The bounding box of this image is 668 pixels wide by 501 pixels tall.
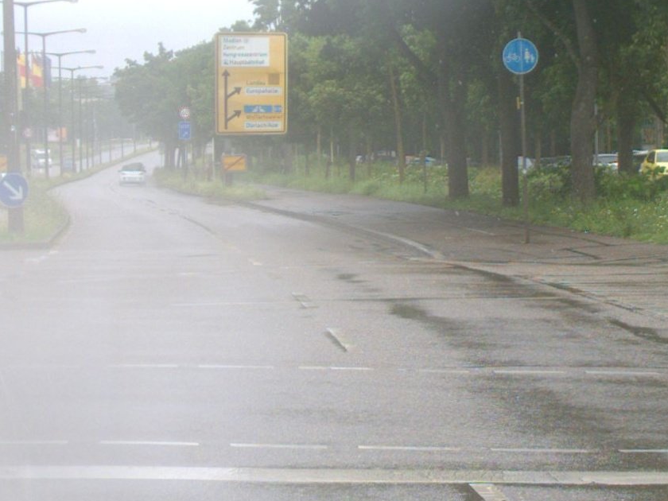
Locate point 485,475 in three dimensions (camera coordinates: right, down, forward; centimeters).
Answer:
(77, 113, 1390)

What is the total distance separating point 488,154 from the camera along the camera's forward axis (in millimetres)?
75169

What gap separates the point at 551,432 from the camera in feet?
52.1

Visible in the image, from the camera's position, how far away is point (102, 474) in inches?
529

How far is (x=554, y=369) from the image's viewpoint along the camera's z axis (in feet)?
65.2

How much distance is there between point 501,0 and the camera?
6476cm

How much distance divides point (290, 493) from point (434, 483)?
0.88m

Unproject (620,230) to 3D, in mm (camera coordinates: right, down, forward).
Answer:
(5179, -370, 49499)

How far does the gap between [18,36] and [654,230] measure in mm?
11506

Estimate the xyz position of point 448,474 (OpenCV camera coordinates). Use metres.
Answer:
(0.58, 1.13, 13.89)

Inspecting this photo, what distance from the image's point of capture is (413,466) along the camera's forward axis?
14121 millimetres

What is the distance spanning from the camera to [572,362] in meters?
20.7

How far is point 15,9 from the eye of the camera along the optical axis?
47007 millimetres

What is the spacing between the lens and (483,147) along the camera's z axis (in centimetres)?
7499
